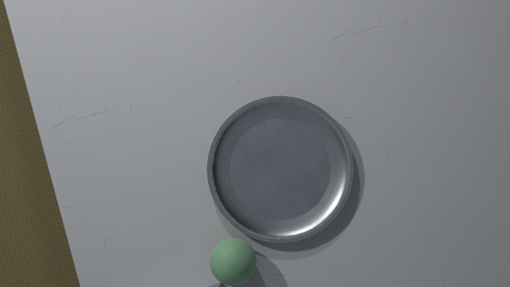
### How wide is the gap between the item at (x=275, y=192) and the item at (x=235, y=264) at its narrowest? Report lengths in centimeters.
around 0.9 centimetres

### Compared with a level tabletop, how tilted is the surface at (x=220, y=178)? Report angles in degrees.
around 20°

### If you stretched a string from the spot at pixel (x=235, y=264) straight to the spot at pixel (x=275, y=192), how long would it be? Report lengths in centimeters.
around 11.0 centimetres

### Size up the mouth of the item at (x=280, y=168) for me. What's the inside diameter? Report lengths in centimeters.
around 17.6 centimetres

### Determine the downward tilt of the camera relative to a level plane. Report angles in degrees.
around 85°

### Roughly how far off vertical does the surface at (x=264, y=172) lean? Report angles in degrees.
around 90°

